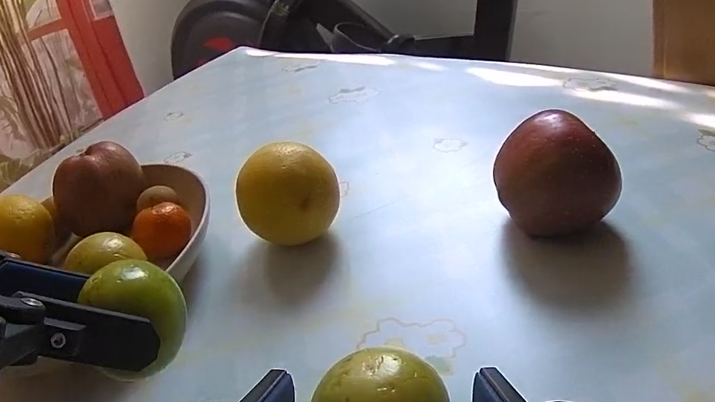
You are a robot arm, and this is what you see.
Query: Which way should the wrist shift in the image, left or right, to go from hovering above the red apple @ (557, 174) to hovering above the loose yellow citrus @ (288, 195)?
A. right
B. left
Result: B
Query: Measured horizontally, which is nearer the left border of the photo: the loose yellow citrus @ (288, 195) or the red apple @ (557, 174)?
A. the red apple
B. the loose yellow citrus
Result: B
